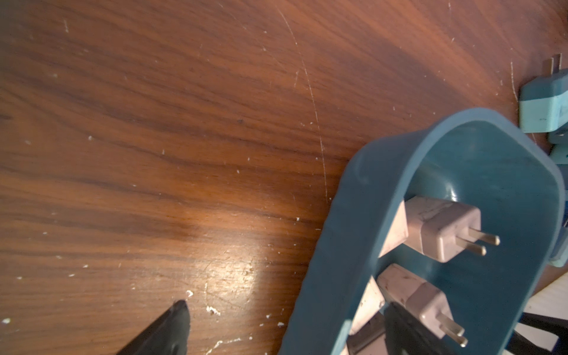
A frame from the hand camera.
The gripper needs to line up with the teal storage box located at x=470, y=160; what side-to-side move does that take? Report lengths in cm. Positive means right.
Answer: 13.6
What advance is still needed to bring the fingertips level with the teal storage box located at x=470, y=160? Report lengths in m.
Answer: 0.073
